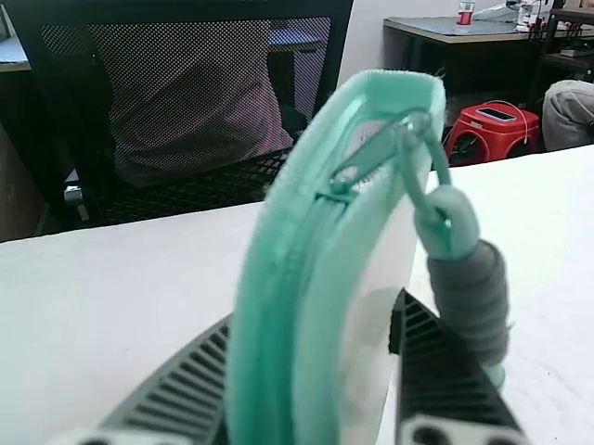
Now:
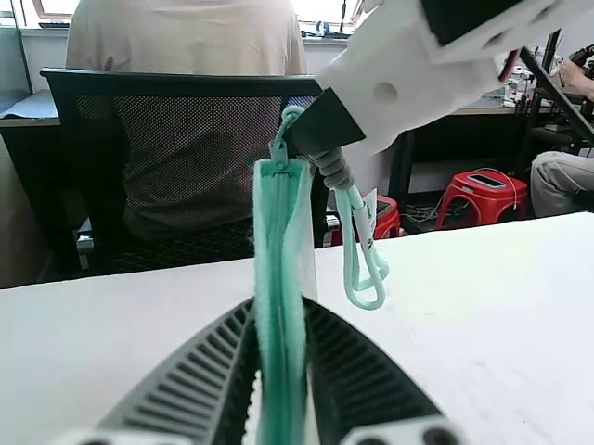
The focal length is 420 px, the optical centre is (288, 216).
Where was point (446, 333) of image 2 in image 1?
hidden
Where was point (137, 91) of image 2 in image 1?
[113, 18]
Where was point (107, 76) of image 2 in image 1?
[77, 2]
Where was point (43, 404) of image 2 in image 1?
[24, 369]
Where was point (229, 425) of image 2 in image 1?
on the gripper
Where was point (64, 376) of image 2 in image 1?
[47, 338]
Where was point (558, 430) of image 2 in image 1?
[587, 382]
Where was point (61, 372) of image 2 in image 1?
[44, 333]
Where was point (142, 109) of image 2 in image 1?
[121, 41]
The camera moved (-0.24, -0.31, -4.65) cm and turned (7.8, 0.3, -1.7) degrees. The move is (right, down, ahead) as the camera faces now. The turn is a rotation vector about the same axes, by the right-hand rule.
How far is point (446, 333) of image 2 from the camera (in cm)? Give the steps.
Same point in image 1: hidden, so can't triangulate
Estimated depth ~ 42.9 cm
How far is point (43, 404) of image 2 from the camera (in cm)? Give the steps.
Same point in image 1: (24, 369)
Lens distortion: small
Corrected for the turn = (24, 369) rotated by (-7.8, -0.3, 1.7) degrees = (-1, 430)
Shift in x = -1 - 43 = -44 px
Pixels from centre = -1 - 288 = -289 px
Depth = (focal length * move right - pixels from centre * move ahead) / shift = (420 * (-0.24) - (-289) * (-4.65)) / (-44) = (-100.8 - 1343.85) / (-44) = -1444.65 / (-44) = 32.8 cm
